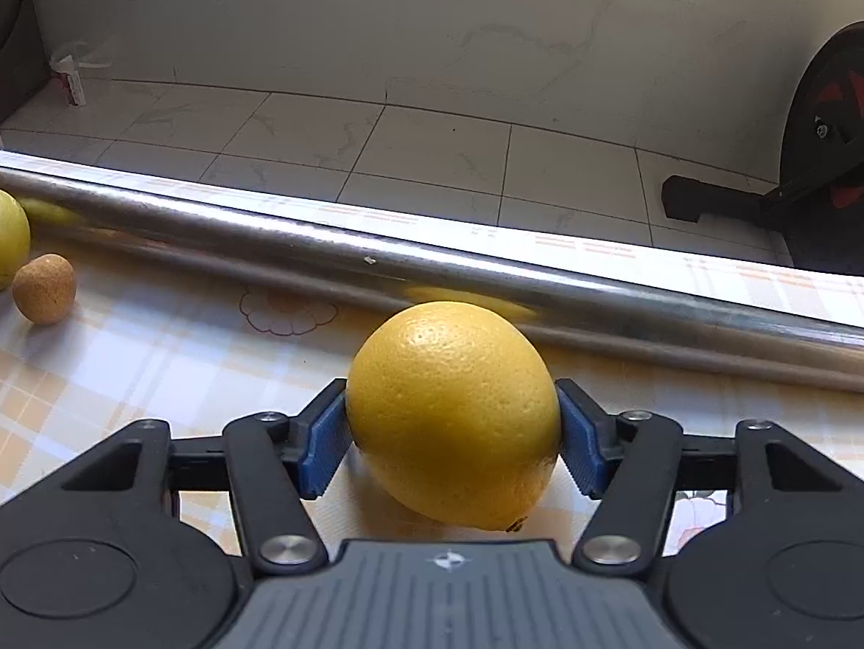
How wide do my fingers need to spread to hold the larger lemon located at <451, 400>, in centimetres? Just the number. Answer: 4.7
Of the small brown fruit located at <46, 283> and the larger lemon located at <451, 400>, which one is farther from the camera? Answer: small brown fruit
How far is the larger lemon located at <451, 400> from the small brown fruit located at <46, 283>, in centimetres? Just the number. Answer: 16.7
